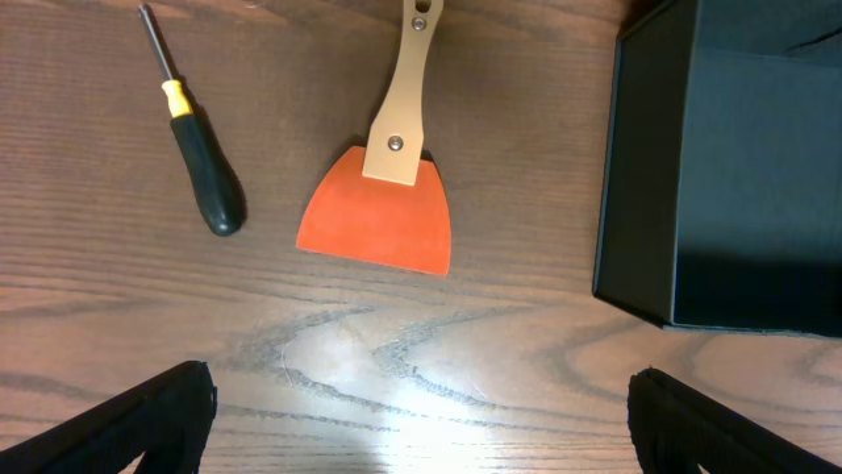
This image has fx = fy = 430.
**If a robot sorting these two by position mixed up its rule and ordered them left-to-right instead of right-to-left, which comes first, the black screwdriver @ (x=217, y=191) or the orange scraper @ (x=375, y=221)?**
the black screwdriver

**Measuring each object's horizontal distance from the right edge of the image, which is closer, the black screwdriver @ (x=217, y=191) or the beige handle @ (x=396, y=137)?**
the beige handle

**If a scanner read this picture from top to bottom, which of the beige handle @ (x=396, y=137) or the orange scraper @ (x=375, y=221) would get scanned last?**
the orange scraper

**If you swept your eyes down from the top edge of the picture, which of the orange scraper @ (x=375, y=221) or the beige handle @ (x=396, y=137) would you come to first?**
the beige handle

